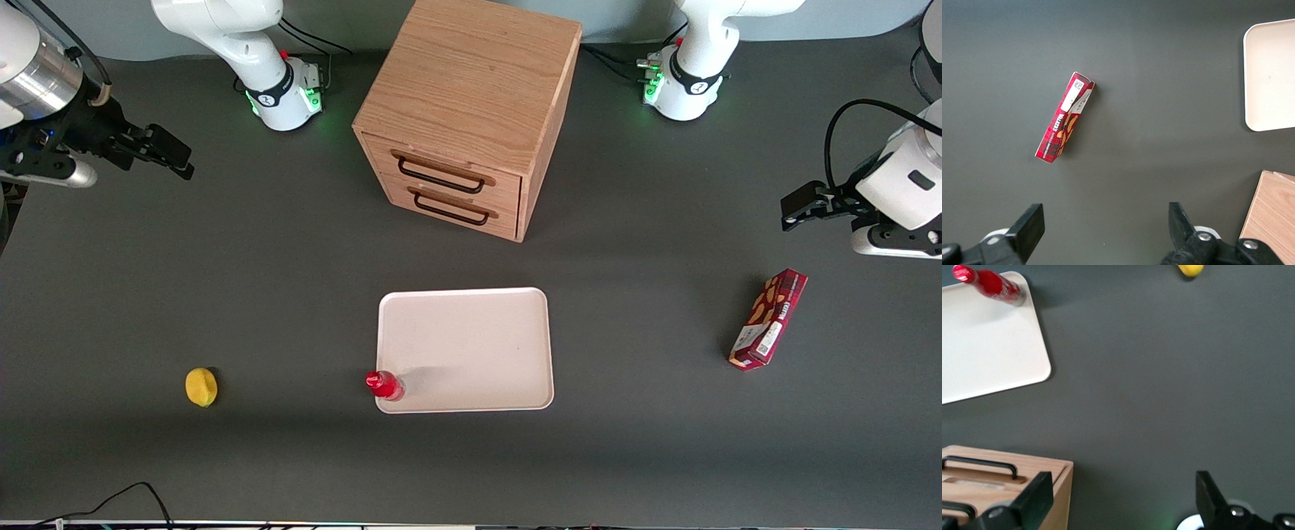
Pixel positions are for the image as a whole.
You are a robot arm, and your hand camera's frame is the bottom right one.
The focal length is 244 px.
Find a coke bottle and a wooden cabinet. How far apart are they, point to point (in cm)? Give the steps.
Coke bottle: pixel (991, 283), depth ≈ 44.5 cm
Wooden cabinet: pixel (996, 487), depth ≈ 50.6 cm
Gap in the image plane ≈ 40.3 cm
Depth gap = 50.6 − 44.5 = 6.1 cm
Straight-line distance = √(gap in the image plane² + depth gap²) = √(40.3² + 6.1²) = 40.8 cm
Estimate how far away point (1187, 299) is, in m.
0.597
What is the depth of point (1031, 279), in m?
0.577
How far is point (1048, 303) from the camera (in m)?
0.588
